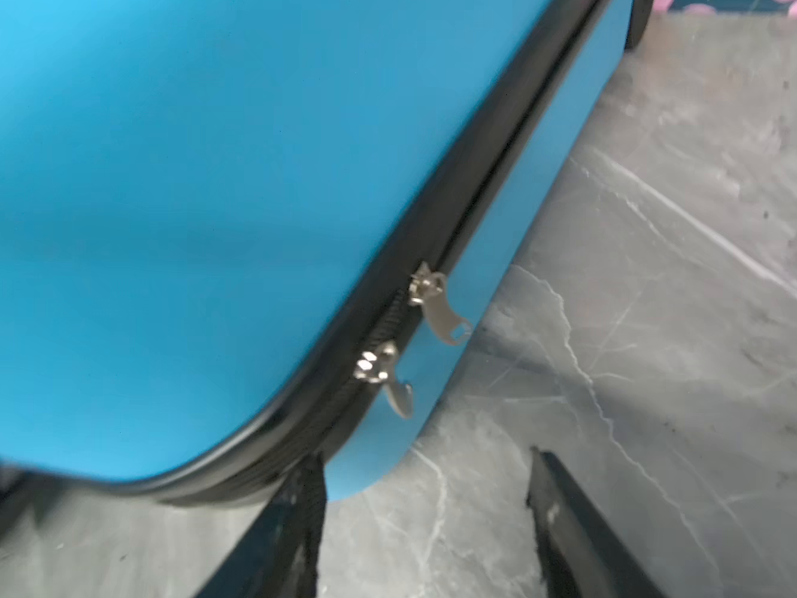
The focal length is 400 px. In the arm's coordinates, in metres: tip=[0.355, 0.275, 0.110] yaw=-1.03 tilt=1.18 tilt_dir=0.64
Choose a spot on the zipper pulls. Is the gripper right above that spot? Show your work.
Zipper pulls: at (435, 299)
Spot straight below the gripper: (477, 531)
Error right in the picture ≈ 0.004 m
Error up in the picture ≈ 0.046 m
Picture right, in the arm's axes = (cos(yaw), sin(yaw)) = (cos(-1.03), sin(-1.03)) = (0.515, -0.857)
Picture up, in the arm's axes = (-sin(yaw), cos(yaw)) = (0.857, 0.515)
Move = error right × picture right + error up × picture up = 0.004 × (0.515, -0.857) + 0.046 × (0.857, 0.515) = (0.041, 0.020) m
Goal = tip + move = (0.355, 0.275) + (0.041, 0.020) = (0.396, 0.295) m
Distance to move = √(0.041² + 0.020²) = 0.046 m
Lined up (within 0.02 m)? 0.046 ≥ 0.02, so no
